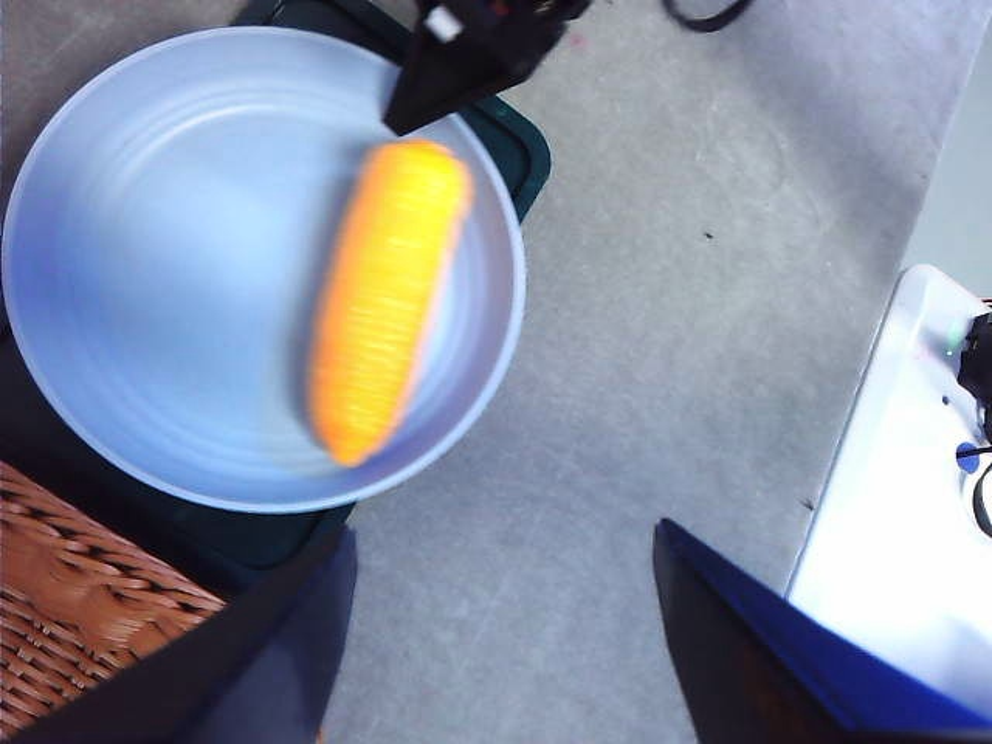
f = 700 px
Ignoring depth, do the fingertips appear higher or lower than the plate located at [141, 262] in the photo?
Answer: lower
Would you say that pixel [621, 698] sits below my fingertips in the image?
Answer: yes
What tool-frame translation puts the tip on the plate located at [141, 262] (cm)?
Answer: 15.9 to the left / 0.8 up / 19.9 forward
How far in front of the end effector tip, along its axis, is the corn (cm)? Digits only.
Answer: 18.0
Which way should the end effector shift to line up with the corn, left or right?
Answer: left
